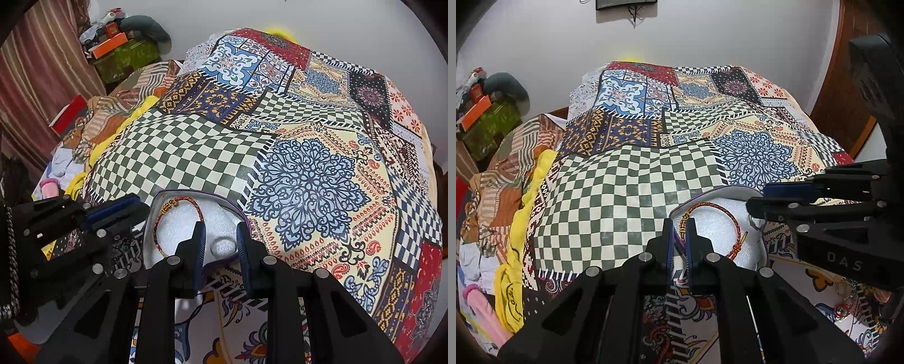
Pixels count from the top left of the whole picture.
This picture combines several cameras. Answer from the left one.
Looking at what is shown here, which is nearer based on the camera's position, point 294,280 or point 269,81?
point 294,280

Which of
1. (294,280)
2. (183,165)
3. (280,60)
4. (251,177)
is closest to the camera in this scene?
(294,280)

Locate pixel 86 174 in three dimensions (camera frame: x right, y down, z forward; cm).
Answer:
(-42.3, -3.5, 43.7)

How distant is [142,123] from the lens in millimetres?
267

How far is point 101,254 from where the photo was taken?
0.275 ft

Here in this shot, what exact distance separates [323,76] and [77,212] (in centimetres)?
59.8

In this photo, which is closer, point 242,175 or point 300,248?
point 300,248

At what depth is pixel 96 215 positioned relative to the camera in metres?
0.10

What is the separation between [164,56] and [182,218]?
1.71 metres

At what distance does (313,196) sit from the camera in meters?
0.15

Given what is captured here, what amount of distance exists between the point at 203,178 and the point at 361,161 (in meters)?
0.19

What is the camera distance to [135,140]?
235mm

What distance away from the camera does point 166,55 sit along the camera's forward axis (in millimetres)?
1223

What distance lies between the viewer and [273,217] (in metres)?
0.16

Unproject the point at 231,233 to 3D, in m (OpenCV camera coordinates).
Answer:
(0.011, 0.041, 0.144)

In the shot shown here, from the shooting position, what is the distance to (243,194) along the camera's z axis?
0.18 m

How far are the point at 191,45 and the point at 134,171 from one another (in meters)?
1.43
